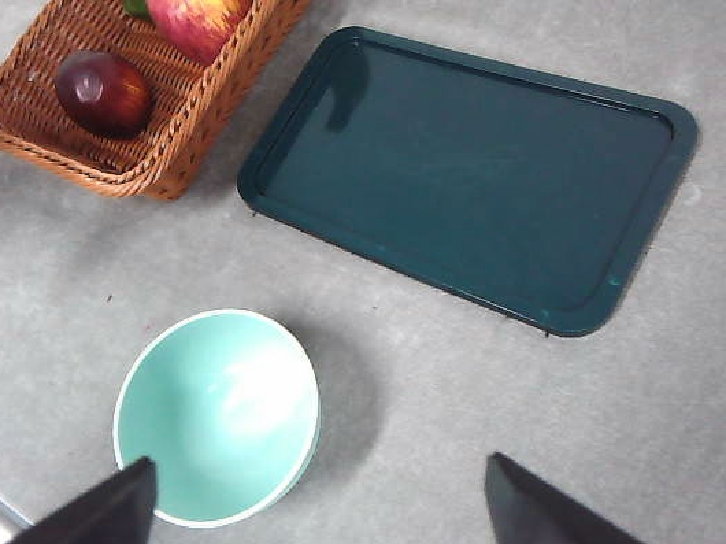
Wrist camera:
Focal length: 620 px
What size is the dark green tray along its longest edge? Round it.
11 inches
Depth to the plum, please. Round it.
18 inches
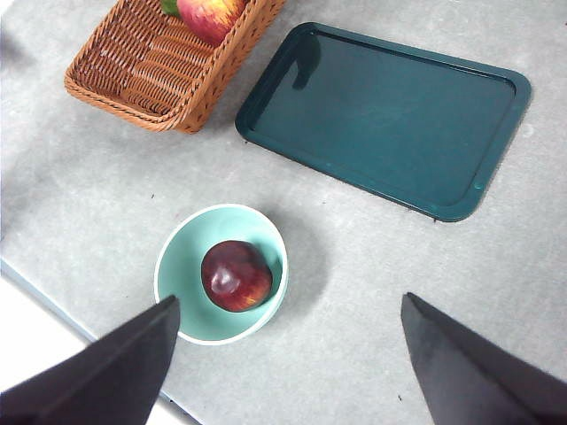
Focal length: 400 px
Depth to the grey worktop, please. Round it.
14 inches
